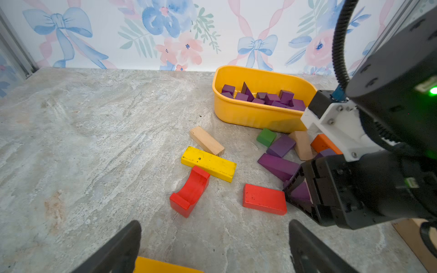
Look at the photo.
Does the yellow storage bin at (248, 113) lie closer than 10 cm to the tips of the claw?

no

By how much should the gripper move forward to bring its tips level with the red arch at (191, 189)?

~10.4 cm

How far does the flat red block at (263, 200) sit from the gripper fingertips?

~14.7 cm

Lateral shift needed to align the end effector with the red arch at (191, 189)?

3.4 cm left

